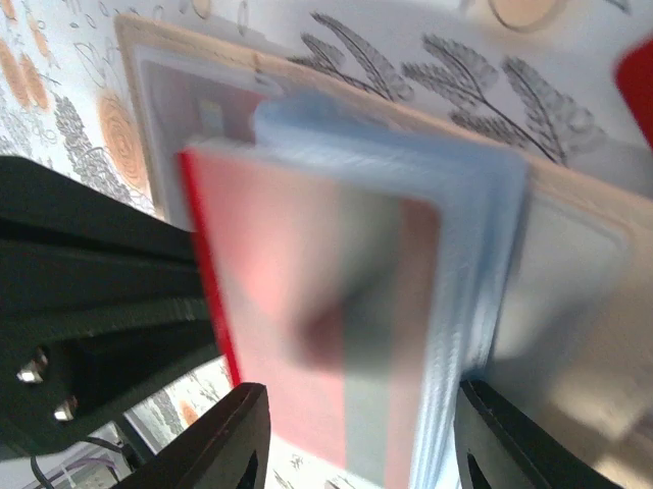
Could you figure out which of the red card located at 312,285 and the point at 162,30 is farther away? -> The point at 162,30 lies farther out.
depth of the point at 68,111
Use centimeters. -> About 23.3 centimeters from the camera.
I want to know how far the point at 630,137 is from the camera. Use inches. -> I'd say 2.3 inches.
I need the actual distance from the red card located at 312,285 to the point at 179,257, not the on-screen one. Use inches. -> Best guess: 1.5 inches.
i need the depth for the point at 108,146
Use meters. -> Around 0.211 meters.
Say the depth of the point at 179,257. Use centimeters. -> The camera is 11.1 centimeters from the point at 179,257.
